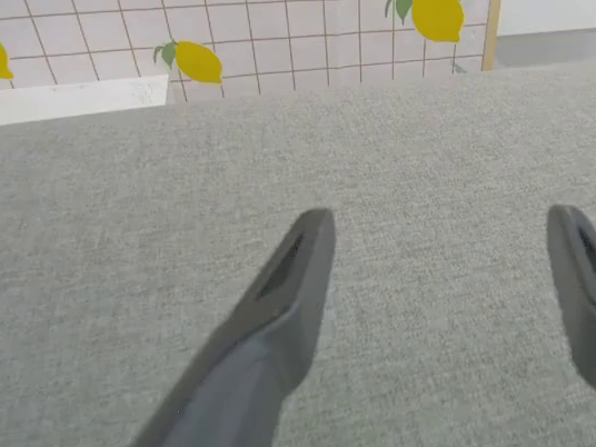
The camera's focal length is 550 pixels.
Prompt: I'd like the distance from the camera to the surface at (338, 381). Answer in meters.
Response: 0.135 m

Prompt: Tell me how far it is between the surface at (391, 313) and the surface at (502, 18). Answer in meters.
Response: 0.961 m

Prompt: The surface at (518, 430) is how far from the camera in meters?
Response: 0.118 m

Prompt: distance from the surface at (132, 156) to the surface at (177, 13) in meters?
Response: 0.553 m

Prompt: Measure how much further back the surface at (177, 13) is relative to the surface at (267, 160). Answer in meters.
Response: 0.502 m

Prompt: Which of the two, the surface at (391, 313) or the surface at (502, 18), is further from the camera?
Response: the surface at (502, 18)

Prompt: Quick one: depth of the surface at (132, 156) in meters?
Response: 0.229 m

